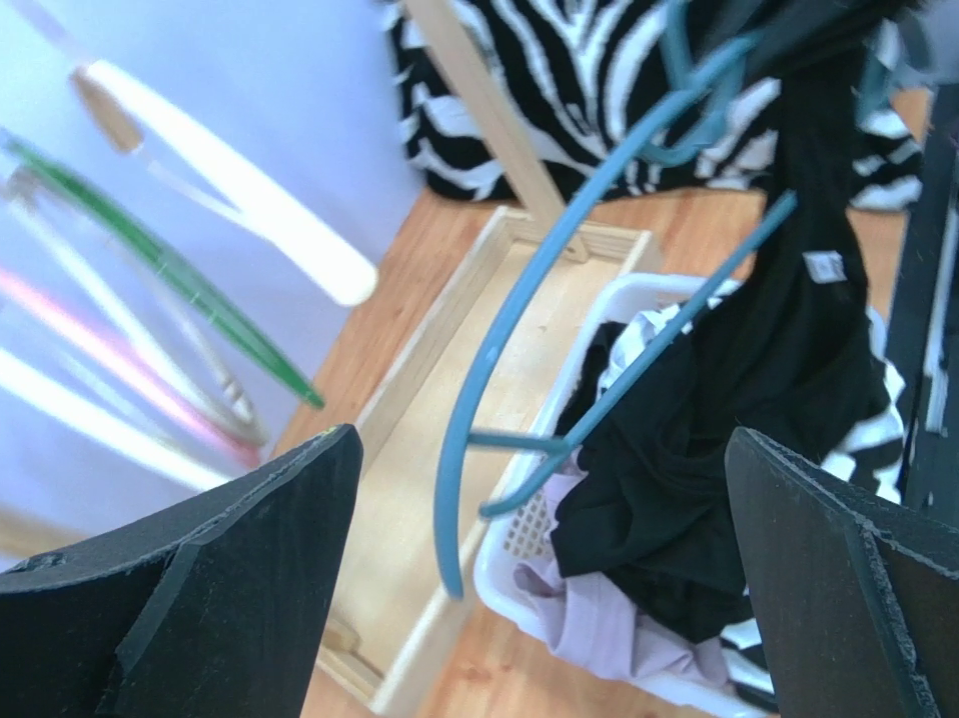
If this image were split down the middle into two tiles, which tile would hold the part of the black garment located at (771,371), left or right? right
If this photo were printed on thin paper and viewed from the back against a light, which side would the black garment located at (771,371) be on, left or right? left
